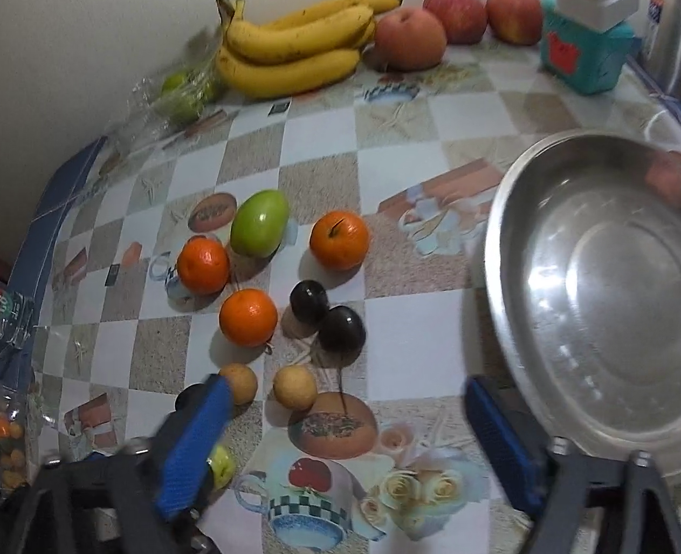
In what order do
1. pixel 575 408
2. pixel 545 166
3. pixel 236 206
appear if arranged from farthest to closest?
pixel 236 206, pixel 545 166, pixel 575 408

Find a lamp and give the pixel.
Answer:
[586, 40]

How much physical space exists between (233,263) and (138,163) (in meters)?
0.26

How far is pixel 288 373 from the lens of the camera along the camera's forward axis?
174 mm

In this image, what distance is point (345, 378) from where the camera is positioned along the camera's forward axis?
0.19m

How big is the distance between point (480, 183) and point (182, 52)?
0.47 metres

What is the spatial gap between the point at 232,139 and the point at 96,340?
24.6 centimetres

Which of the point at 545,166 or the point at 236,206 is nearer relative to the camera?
the point at 545,166

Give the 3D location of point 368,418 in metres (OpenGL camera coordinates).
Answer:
(0.016, -0.079, -0.173)

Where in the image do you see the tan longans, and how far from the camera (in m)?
(295, 388), 0.171 m

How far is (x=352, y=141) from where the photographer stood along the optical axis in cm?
25.8

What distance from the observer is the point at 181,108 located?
1.083ft

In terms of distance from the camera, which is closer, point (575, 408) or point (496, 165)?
point (575, 408)

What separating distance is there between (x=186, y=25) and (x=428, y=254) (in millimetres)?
469

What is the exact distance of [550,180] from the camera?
0.604 feet

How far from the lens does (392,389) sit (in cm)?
17.6

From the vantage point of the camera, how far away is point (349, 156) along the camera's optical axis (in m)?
0.25

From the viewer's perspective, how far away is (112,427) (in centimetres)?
21.4

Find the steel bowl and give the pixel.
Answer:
[621,307]

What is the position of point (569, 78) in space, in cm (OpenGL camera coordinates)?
(22.6, 20.0, -22.5)
